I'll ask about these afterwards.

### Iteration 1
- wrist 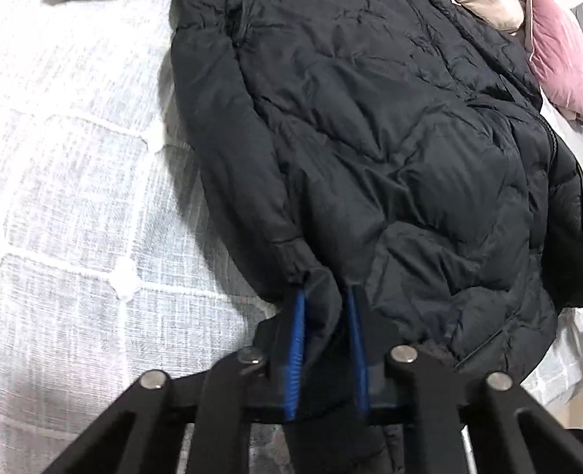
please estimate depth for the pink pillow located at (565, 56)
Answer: 57.3 cm
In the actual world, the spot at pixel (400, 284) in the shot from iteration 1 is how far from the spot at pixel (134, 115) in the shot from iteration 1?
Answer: 15.2 cm

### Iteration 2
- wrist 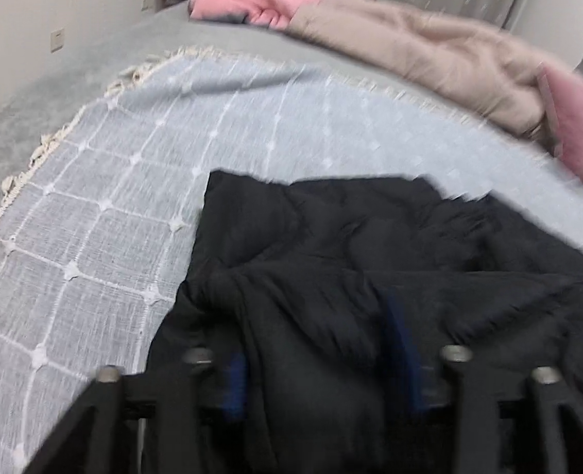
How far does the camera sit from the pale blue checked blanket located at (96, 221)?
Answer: 21.8 cm
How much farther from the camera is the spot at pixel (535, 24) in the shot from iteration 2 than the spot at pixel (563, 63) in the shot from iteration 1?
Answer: 80.2 cm
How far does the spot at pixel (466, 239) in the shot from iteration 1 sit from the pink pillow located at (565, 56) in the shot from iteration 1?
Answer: 99.0 cm
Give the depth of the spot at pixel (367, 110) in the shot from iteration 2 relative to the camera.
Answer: 49.1 cm
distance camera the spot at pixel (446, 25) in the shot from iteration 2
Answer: 74.5 cm
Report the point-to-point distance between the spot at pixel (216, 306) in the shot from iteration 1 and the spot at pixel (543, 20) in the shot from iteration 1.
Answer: 109.6 cm
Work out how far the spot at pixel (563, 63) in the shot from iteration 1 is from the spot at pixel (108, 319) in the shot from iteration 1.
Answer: 114.0 cm
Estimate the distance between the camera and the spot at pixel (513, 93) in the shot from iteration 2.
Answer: 66.9 cm
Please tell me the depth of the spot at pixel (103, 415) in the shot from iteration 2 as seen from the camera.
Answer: 5.8 cm
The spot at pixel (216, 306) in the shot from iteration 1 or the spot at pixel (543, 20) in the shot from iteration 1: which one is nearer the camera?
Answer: the spot at pixel (216, 306) in the shot from iteration 1
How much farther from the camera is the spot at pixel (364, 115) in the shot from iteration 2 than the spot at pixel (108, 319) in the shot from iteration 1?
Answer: 37.3 cm
